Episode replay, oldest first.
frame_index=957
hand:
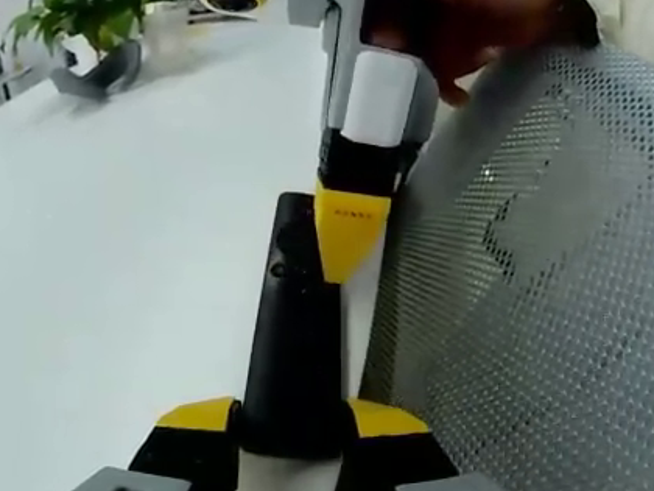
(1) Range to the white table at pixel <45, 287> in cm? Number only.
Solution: 14.9
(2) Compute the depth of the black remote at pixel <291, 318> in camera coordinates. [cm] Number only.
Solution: 12.9
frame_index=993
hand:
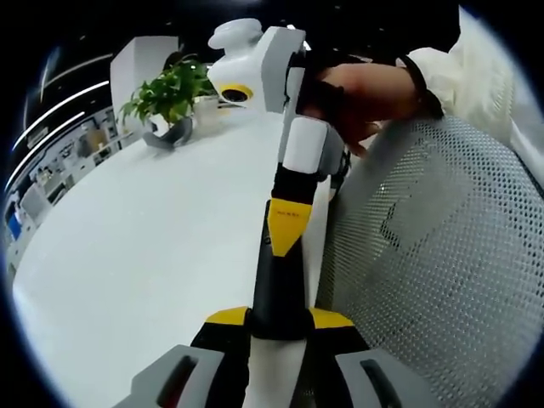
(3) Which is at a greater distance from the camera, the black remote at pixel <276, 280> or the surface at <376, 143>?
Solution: surface at <376, 143>
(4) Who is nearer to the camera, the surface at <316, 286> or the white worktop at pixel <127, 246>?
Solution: surface at <316, 286>
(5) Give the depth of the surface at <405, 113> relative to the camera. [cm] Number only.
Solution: 10.5
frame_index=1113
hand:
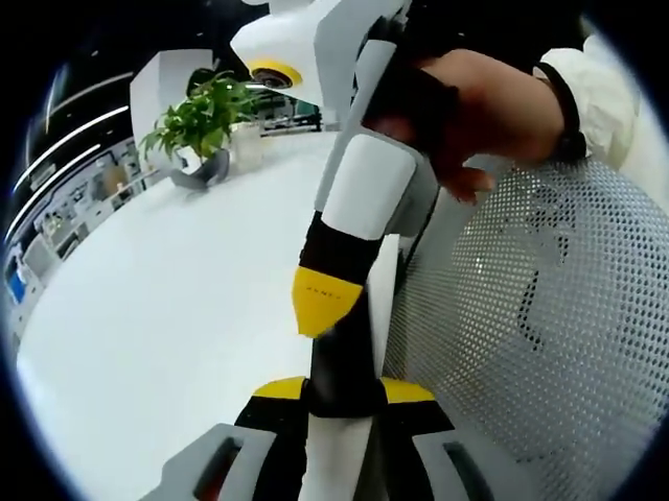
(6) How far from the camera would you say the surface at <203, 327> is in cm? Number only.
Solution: 15.0
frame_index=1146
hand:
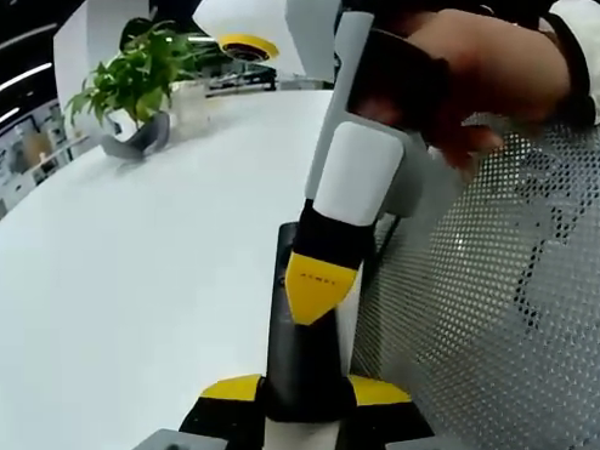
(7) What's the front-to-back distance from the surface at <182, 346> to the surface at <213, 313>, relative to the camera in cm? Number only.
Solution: 2.1
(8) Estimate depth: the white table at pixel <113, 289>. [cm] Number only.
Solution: 17.1
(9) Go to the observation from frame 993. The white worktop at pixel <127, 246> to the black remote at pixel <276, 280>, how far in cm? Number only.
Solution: 19.6
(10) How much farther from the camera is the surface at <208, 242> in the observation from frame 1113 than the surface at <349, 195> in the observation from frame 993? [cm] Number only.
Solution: 5.8
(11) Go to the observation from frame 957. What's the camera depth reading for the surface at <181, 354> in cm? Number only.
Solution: 13.5
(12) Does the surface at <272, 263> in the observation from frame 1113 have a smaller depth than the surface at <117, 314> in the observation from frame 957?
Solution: No
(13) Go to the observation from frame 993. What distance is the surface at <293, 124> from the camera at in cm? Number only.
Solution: 8.8
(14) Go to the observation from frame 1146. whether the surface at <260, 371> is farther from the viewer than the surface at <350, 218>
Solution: Yes
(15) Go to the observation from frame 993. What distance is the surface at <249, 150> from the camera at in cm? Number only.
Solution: 37.8
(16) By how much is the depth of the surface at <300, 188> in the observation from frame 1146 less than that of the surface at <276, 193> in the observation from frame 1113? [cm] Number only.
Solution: 7.0
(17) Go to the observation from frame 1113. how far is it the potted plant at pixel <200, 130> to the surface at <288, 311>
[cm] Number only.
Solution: 56.8
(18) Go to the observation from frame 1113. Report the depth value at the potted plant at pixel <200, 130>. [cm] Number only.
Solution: 40.2
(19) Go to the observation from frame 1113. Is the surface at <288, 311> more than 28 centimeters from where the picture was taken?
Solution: No
